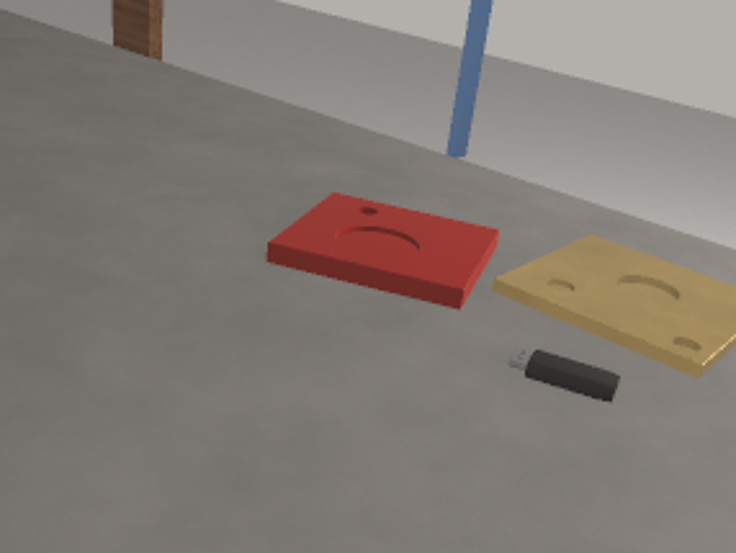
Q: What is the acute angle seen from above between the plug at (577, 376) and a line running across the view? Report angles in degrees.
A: 24
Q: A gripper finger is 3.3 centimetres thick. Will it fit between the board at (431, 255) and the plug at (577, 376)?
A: yes
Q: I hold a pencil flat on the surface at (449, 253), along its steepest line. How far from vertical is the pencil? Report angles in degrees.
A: 90
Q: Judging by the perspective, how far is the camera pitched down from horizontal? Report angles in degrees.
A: 24
